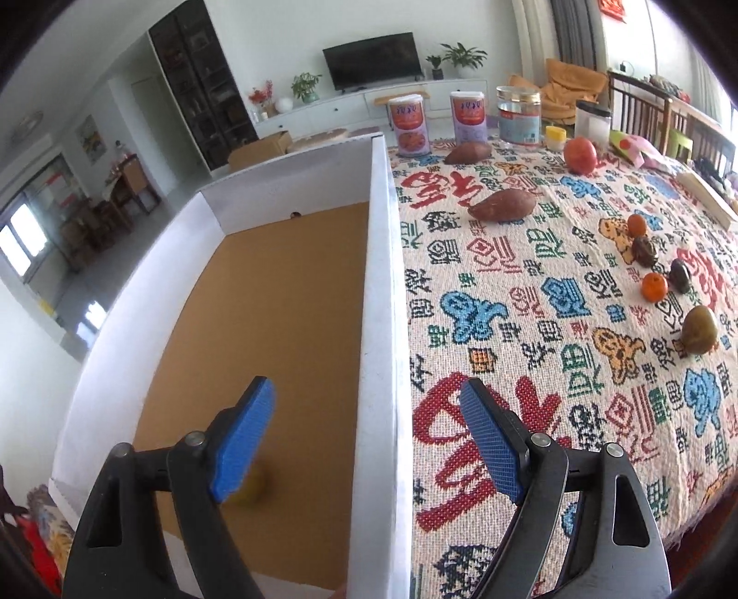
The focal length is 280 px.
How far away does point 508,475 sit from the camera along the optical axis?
0.063 m

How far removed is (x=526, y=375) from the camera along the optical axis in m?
0.192

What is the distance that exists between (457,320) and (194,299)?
0.336 m

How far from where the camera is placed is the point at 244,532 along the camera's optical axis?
5.90 inches

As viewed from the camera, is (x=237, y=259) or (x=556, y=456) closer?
(x=556, y=456)

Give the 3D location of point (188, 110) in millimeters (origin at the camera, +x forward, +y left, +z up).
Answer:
(2164, 1979, 2186)

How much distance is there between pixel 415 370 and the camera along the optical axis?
221 millimetres

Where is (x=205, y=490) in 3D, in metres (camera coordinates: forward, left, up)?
(0.050, 0.039, -0.045)

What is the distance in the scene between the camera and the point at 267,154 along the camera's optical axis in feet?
7.628

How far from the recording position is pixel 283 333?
10.65 inches

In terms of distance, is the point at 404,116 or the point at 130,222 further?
the point at 130,222

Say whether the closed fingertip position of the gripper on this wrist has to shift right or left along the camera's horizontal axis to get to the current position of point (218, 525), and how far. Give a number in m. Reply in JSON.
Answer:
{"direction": "left", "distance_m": 0.031}

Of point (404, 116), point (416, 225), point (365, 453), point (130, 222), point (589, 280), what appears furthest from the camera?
point (130, 222)

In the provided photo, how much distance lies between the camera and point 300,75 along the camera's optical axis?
2.064 m

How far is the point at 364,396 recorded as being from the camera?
0.111 meters

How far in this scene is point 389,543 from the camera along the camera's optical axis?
0.226 feet

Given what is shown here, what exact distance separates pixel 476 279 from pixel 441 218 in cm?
11.5

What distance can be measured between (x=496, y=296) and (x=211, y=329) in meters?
0.309

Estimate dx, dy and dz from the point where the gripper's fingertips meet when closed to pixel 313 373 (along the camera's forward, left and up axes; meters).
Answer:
(0.103, 0.043, -0.023)

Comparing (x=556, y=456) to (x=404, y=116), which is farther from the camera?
(x=404, y=116)

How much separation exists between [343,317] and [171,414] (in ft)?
0.703

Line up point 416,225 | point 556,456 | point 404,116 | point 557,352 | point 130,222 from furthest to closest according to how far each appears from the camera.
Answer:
1. point 130,222
2. point 404,116
3. point 416,225
4. point 557,352
5. point 556,456

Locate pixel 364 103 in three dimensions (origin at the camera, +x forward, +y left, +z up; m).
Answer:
(2.196, 0.009, 1.902)

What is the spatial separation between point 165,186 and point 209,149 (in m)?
1.245

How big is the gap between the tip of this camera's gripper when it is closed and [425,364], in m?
0.104

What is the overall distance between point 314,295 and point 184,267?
21.3cm

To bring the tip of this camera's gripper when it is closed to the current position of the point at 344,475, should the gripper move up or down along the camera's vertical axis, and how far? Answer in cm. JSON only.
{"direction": "down", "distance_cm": 8.4}
